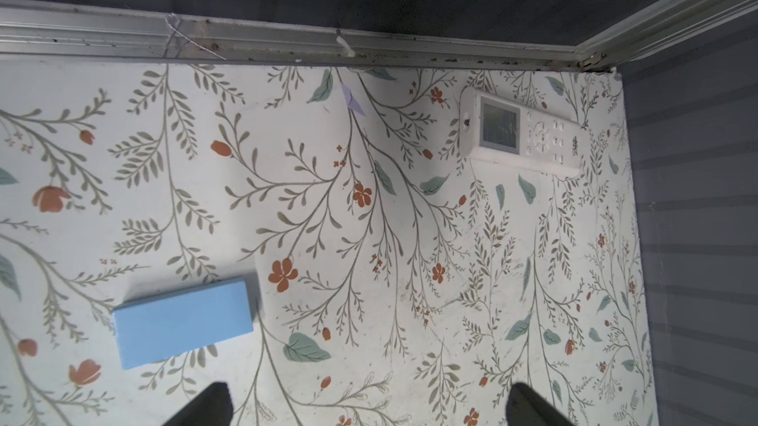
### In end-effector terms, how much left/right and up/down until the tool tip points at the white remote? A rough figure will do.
13 centimeters right, then 4 centimeters up

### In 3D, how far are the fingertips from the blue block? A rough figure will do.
11 centimeters

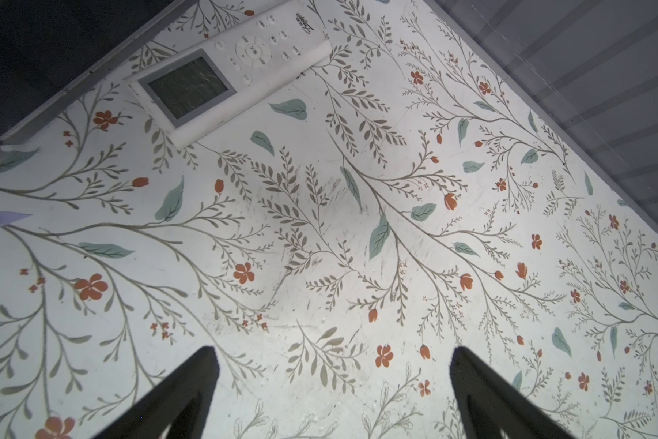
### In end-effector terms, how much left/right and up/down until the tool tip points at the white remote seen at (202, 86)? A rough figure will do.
9 centimeters left, then 9 centimeters up

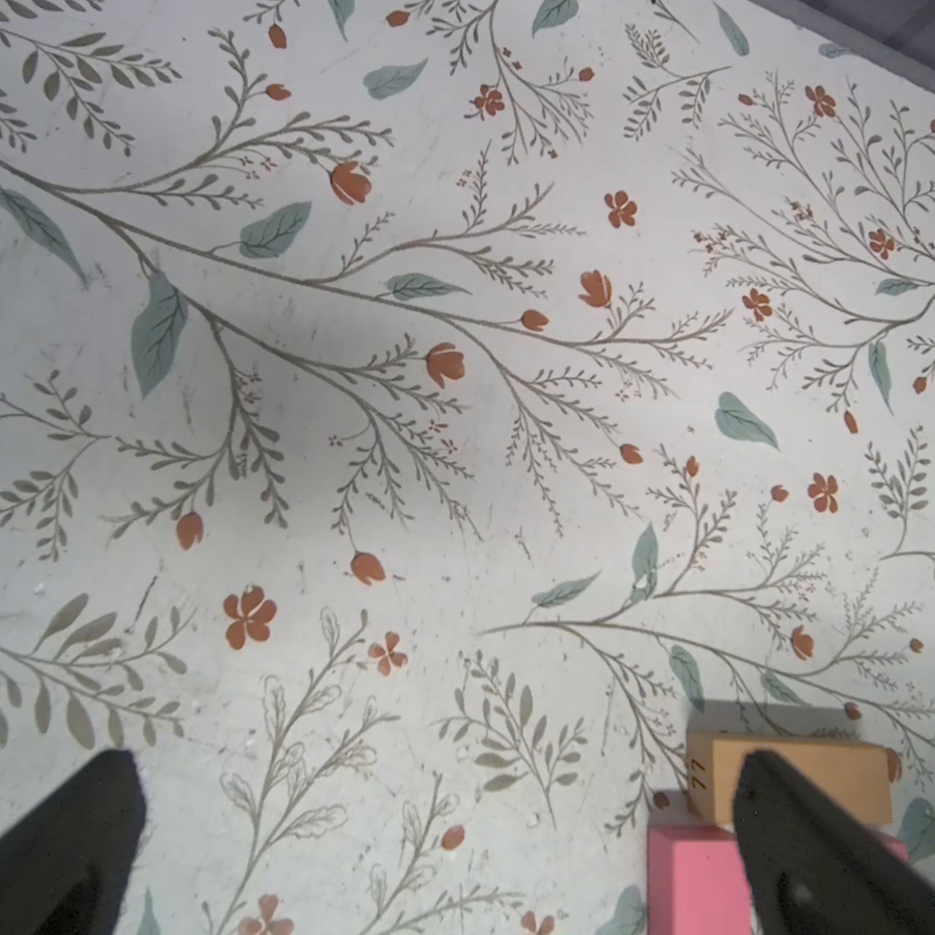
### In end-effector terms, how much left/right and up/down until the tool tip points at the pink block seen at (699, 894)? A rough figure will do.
8 centimeters right, then 12 centimeters down

